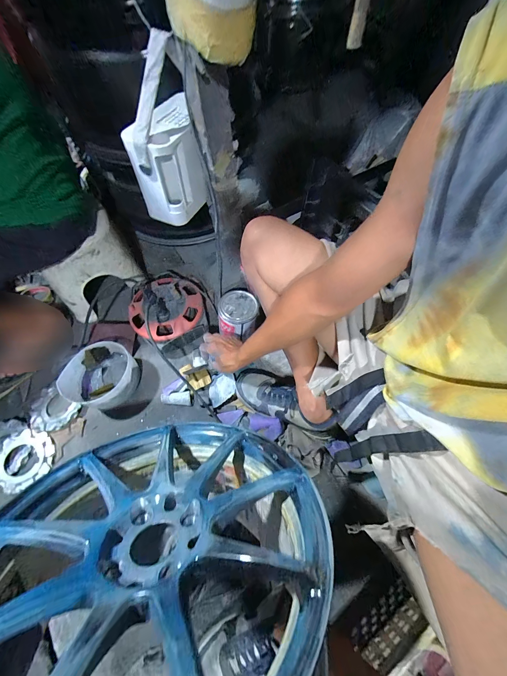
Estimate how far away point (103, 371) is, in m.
0.639
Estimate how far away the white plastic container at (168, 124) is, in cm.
51.0
